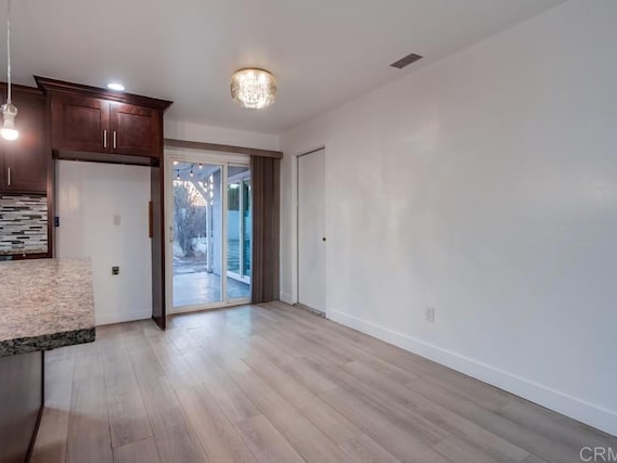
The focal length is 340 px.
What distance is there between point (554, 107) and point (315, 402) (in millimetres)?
2477

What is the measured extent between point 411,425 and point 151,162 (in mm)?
3704

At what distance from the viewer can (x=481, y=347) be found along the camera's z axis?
259 cm

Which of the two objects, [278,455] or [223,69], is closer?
[278,455]

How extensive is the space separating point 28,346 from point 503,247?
267 cm

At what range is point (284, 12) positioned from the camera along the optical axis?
2163 mm

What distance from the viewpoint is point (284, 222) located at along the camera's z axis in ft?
16.8

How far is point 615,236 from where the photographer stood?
1958 millimetres

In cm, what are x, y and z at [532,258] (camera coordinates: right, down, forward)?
(151, 18, 230)

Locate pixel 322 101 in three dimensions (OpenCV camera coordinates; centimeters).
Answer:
(15, -147, 379)

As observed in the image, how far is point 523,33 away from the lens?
2.32 meters

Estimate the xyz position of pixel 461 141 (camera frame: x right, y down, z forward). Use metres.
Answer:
(1.21, -0.72, 2.71)

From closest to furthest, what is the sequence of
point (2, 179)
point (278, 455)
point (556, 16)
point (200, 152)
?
point (278, 455)
point (556, 16)
point (2, 179)
point (200, 152)

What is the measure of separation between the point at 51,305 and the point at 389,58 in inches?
111

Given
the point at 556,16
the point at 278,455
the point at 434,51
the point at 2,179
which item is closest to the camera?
the point at 278,455

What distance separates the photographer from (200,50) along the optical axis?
2610 millimetres

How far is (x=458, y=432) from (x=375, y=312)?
1.59 meters

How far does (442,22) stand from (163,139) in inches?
117

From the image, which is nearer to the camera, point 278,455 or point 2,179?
point 278,455

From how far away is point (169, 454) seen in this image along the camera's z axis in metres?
1.76

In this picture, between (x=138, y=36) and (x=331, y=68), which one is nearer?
(x=138, y=36)

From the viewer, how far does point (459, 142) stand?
2723mm

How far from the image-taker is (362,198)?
367cm
